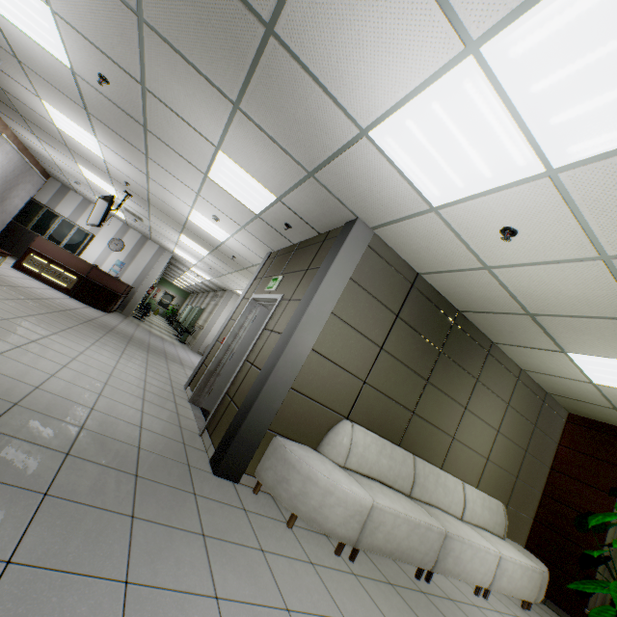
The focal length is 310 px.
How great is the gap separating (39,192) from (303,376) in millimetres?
14026

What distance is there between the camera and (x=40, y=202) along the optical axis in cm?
1130

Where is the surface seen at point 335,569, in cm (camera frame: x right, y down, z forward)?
(23, 223, 264)

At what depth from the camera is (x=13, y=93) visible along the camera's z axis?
598cm

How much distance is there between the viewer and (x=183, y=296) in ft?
101

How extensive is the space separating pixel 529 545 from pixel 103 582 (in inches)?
287

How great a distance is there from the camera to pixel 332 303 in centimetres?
367

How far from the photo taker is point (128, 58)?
10.8 feet

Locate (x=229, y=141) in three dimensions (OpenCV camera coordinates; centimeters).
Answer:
(-95, -202, 373)

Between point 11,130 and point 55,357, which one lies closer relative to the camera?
point 55,357

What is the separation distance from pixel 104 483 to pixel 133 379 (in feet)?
9.91

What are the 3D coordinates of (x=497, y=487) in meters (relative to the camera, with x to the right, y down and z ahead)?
(3.26, 3.08, 5.31)

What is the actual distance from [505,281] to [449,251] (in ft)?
2.35

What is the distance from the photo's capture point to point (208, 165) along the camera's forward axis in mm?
4582

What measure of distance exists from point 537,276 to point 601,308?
70 centimetres

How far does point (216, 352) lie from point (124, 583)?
4.39 metres

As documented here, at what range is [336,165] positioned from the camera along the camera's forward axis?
3.16 m

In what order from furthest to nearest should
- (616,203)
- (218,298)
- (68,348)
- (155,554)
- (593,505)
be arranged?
(218,298) > (593,505) > (68,348) > (616,203) > (155,554)

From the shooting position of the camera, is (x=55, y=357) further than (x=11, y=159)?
No

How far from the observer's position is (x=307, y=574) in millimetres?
2355

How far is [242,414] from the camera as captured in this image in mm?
3357

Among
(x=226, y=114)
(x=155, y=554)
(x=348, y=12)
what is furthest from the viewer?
(x=226, y=114)
